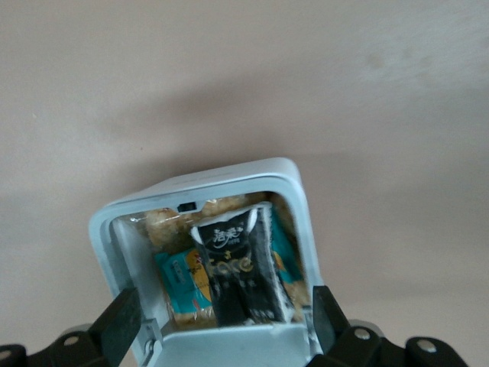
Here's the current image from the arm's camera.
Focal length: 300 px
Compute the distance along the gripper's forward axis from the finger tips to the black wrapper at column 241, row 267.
0.033 m more.

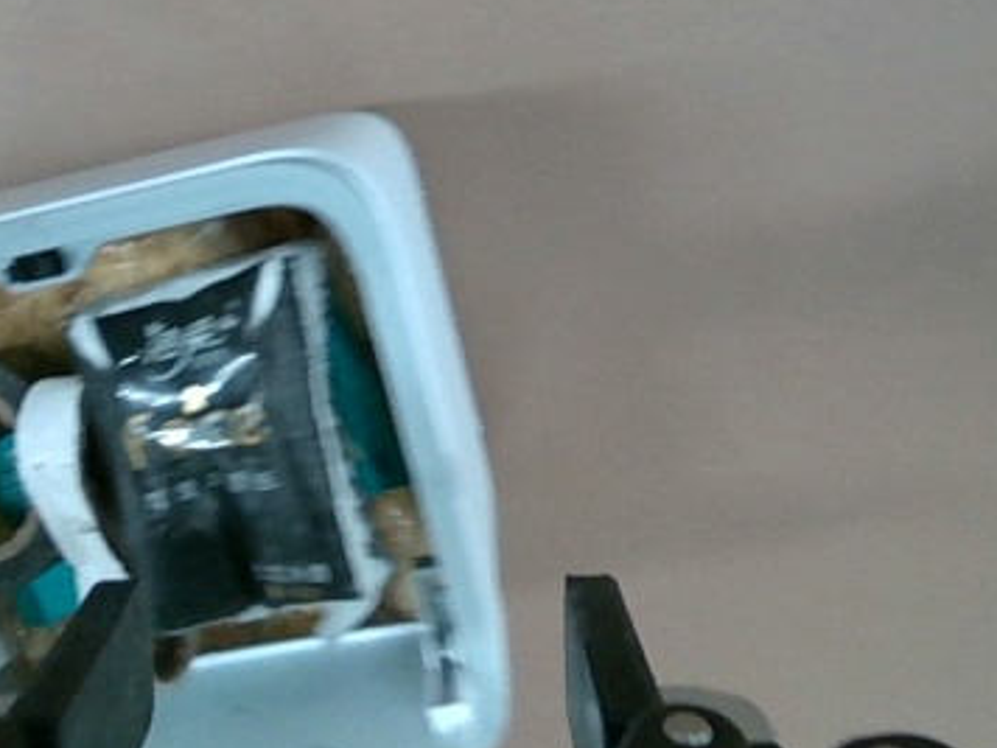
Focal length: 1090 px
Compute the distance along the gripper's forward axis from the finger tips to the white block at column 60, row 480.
0.073 m more.

